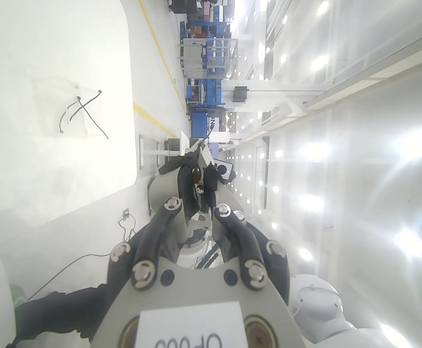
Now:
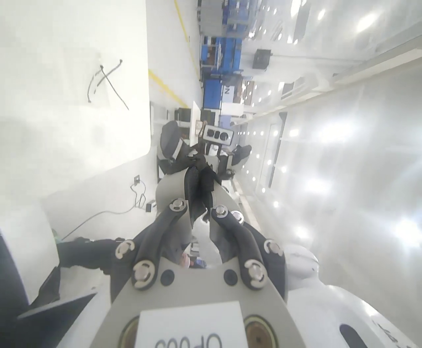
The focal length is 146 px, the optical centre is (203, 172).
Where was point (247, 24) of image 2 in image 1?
[224, 68]
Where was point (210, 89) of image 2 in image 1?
[197, 121]
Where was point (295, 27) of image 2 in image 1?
[264, 68]
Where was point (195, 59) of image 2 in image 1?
[180, 97]
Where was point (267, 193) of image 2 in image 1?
[264, 215]
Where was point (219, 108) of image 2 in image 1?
[206, 136]
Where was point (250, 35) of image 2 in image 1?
[227, 76]
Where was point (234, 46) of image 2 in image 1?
[215, 85]
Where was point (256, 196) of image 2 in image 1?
[253, 218]
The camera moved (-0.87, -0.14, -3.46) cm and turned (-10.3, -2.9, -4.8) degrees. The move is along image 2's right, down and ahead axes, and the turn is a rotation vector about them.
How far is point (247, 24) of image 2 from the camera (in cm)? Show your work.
In image 1: (224, 68)
Lens distortion: small
With the camera's turn undone = (224, 68) rotated by (10.3, 2.9, 4.8) degrees = (247, 24)
Parallax in x = 247 − 247 = 0 px, too small to triangulate
Depth ≈ 418.7 cm
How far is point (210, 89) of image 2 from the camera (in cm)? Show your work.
In image 1: (197, 121)
Lens distortion: small
With the camera's turn undone = (197, 121) rotated by (10.3, 2.9, 4.8) degrees = (210, 89)
Parallax in x = 210 − 210 = 0 px, too small to triangulate
Depth ≈ 552.2 cm
